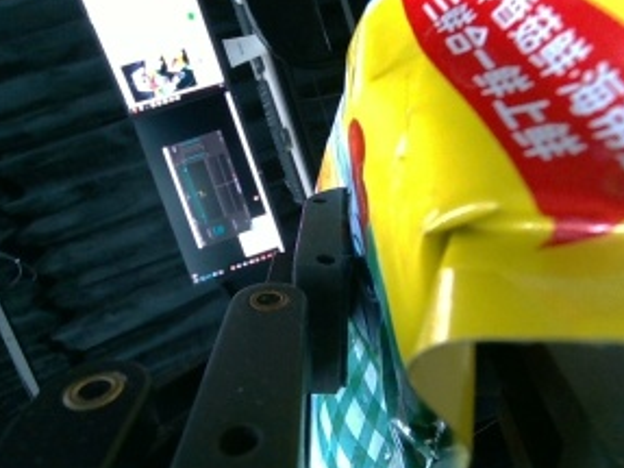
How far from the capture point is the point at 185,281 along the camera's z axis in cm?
227.2

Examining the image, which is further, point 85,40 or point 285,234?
point 85,40

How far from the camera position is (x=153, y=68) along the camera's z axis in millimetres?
1695

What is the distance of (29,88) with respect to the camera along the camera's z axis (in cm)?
215.2

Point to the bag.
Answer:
[548, 188]

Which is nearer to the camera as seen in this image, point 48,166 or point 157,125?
point 157,125

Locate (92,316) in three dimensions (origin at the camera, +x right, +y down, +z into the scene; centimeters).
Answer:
(-101.6, 38.6, 230.5)

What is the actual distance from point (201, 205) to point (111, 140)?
2.195ft

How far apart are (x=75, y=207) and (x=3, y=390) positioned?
92.9 cm

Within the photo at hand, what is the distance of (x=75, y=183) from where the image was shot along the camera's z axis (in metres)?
2.21

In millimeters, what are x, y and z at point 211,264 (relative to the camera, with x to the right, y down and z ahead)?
(-375, 116, 1849)

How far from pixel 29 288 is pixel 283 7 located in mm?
1832

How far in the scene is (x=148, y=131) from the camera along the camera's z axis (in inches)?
69.55

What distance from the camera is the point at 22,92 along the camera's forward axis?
2.16m

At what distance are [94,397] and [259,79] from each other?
1646 millimetres

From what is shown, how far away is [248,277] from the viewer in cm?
187.8

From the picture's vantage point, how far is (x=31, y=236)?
2244mm

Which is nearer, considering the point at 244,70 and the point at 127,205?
the point at 244,70
